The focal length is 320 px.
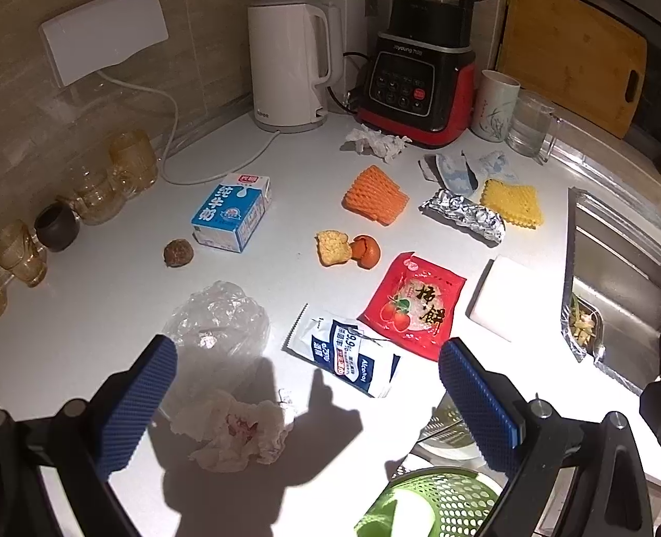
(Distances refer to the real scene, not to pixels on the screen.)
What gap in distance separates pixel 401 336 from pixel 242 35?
645 mm

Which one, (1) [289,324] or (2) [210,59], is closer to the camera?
(1) [289,324]

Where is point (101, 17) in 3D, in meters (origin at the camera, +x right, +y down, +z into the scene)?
(-0.315, -0.352, 0.253)

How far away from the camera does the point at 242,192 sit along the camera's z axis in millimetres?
392

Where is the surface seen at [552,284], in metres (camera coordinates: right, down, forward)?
(0.303, 0.025, 0.358)

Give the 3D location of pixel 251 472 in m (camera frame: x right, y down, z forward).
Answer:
(-0.065, 0.178, 0.231)

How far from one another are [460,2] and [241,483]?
70.7 cm

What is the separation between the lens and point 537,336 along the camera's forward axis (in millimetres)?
314

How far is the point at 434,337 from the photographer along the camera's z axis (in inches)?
12.27

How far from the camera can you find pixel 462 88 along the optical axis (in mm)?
474

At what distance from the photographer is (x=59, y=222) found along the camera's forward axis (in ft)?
1.154

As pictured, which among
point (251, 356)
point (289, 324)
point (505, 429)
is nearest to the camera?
point (505, 429)

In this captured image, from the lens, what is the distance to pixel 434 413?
0.889 ft

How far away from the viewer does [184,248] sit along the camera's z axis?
0.363 meters

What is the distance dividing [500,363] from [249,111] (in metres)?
0.676

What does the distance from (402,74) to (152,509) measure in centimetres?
68.6

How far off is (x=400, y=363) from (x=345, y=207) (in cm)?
22.9

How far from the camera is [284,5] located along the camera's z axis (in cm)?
38.0

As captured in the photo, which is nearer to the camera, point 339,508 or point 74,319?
point 339,508

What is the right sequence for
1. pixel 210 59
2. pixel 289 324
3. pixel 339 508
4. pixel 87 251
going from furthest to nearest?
pixel 210 59, pixel 87 251, pixel 289 324, pixel 339 508

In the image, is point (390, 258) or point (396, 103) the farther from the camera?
point (396, 103)

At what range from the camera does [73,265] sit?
1.187ft

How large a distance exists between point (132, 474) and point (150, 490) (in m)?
0.024
